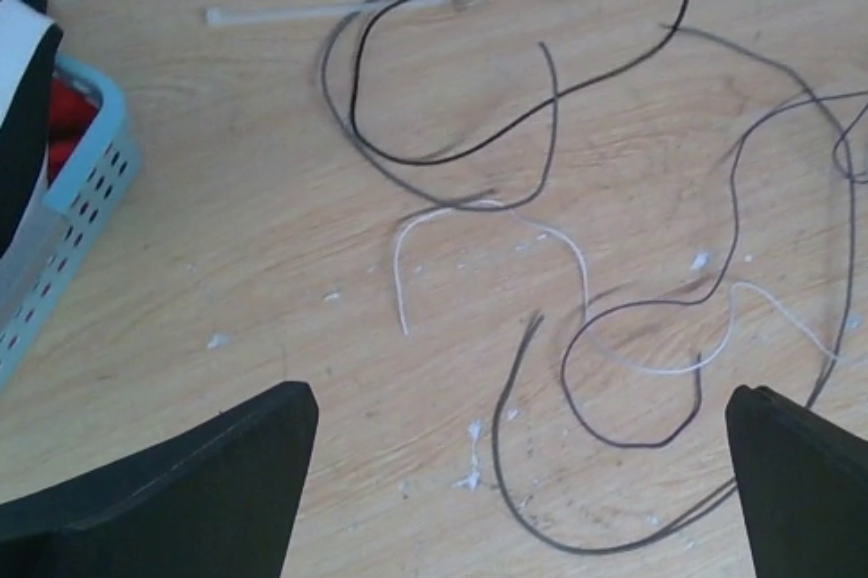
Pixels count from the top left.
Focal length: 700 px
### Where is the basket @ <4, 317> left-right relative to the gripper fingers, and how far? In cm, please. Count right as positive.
-21.5

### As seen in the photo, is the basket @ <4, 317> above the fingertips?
yes

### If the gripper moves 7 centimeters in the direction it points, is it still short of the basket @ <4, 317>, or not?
yes

